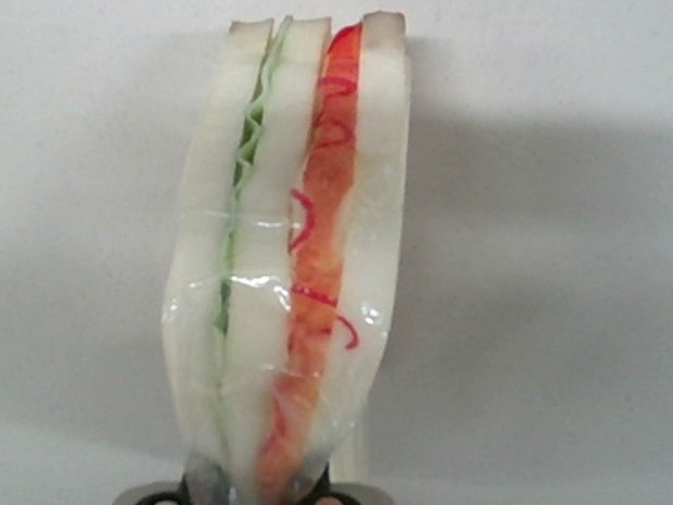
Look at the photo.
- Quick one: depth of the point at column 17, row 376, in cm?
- 25.5 centimeters
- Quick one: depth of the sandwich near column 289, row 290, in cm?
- 13.8 centimeters
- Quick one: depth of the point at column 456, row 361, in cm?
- 24.9 centimeters
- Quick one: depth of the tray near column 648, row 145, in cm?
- 22.4 centimeters
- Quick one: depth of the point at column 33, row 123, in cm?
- 22.5 centimeters
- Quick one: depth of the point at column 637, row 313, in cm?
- 24.2 centimeters
